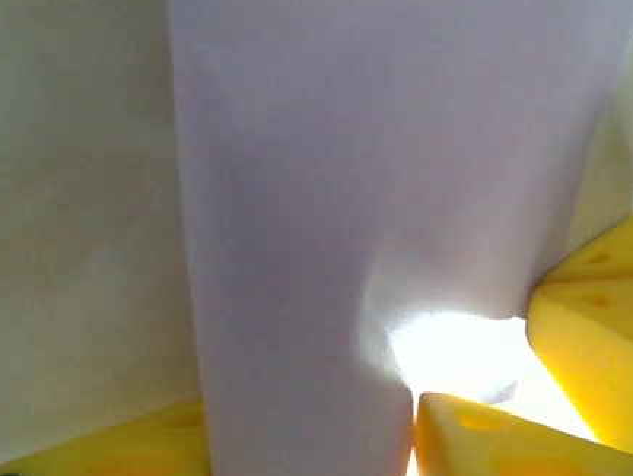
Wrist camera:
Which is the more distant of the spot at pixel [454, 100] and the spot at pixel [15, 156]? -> The spot at pixel [454, 100].
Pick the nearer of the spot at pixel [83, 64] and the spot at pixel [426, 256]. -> The spot at pixel [83, 64].
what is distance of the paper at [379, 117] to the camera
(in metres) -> 0.084 meters.
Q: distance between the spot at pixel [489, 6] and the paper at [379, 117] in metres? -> 0.024 meters.
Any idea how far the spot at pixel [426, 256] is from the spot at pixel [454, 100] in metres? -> 0.027 meters.
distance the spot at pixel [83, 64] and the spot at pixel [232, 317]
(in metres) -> 0.039 meters.
